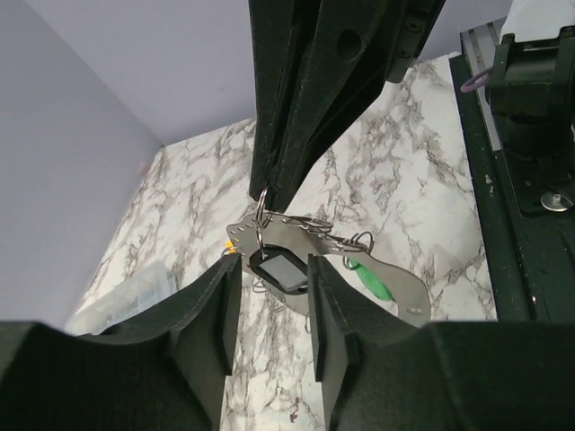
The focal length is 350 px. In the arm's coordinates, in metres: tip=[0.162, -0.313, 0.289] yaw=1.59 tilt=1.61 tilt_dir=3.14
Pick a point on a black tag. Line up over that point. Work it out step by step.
Black tag: pixel (280, 268)
Going straight down, the gripper lands at: (417, 413)
Offset right in the picture: about -0.009 m
Offset up in the picture: about 0.013 m
Picture right, in the arm's axes = (cos(yaw), sin(yaw)) = (cos(1.59), sin(1.59)) = (-0.019, 1.000)
Picture up, in the arm's axes = (-sin(yaw), cos(yaw)) = (-1.000, -0.019)
Move = offset right * picture right + offset up * picture up = -0.009 * (-0.019, 1.000) + 0.013 * (-1.000, -0.019) = (-0.013, -0.009) m
Goal = tip + move = (0.162, -0.313) + (-0.013, -0.009) = (0.149, -0.322) m
Distance to move = sqrt((-0.013)^2 + (-0.009)^2) = 0.016 m
Already lined up (within 0.02 m)? 0.016 < 0.02, so yes
